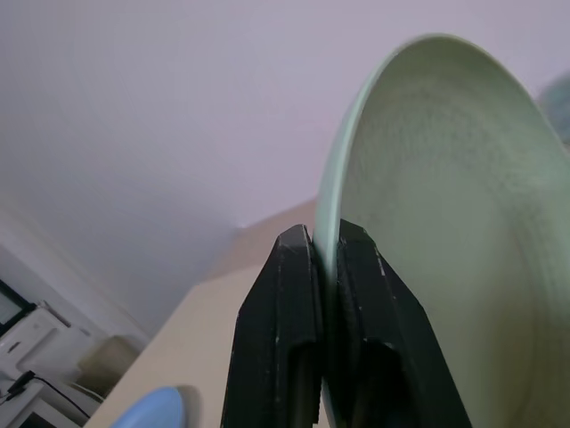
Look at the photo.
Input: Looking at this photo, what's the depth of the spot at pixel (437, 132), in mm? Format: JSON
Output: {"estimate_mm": 157}
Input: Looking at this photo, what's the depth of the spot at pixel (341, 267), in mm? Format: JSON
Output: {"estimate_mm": 71}
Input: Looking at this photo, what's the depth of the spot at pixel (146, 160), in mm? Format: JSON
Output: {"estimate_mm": 903}
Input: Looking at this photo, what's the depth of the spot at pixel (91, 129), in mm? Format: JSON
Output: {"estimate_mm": 916}
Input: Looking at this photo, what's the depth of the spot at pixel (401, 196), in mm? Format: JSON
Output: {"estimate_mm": 142}
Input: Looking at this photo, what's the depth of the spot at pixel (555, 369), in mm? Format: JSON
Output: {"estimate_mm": 160}
